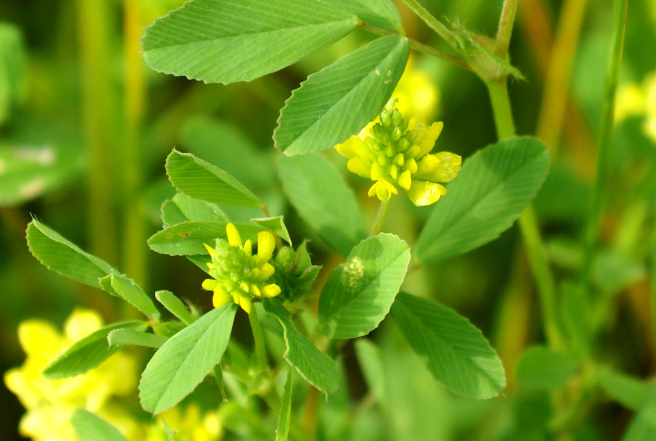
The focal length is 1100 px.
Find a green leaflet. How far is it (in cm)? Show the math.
Position in the image: (342, 97)
Opposite edges: (279, 149), (407, 43)
Span in pixels = sqrt((407 - 279)**2 + (149 - 43)**2) = 166 px
Actual span ~ 1.8 cm
Depth = focal length * actual span / span in pixels = 1100 * 1.8 / 166 = 11.9 cm
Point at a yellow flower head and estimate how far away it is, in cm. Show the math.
Position in the image: (400, 157)
Opposite edges: (351, 136), (452, 178)
Span in pixels = sqrt((452 - 351)**2 + (178 - 136)**2) = 109 px
Actual span ~ 1.2 cm
Depth = focal length * actual span / span in pixels = 1100 * 1.2 / 109 = 12.1 cm
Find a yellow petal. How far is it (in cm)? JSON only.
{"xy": [425, 193], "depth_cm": 11.5}
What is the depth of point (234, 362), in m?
0.123
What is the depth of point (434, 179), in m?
0.117
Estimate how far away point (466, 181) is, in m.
0.135
